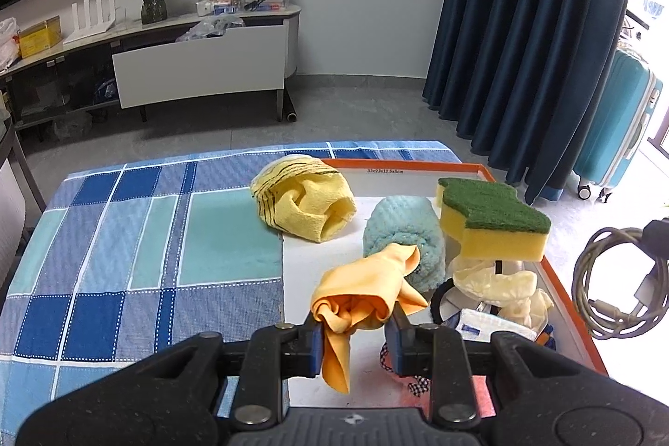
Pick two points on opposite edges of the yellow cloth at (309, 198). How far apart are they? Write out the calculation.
Physical size ≈ 10.1 cm
Endpoints: (255, 176), (352, 217)
Size in pixels = √((352 − 255)² + (217 − 176)²) = 105 px
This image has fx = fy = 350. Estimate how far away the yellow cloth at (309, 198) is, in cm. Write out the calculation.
Depth = focal length × physical size / size in pixels = 350 × 10.1 / 105 = 33.7 cm
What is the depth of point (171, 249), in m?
0.302
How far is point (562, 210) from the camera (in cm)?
111.8
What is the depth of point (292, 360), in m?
0.094
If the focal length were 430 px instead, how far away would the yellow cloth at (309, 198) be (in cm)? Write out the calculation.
Depth = focal length × physical size / size in pixels = 430 × 10.1 / 105 = 41.4 cm
